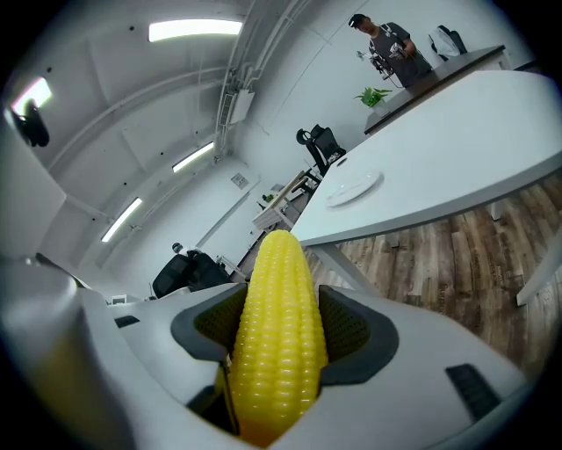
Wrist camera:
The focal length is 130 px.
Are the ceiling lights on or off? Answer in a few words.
They are on.
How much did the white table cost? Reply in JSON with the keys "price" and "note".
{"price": null, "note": "I can't tell the table's price from a photo."}
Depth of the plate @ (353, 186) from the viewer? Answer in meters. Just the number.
0.32
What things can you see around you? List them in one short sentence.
I can see a yellow corn cob in the gripper, a white table with a plate on it, a green plant, black office chairs, ceiling lights and a person in a cap.
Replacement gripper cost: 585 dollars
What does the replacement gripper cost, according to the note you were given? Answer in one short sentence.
The replacement gripper costs 585 dollars.
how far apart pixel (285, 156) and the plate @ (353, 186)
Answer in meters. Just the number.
3.69
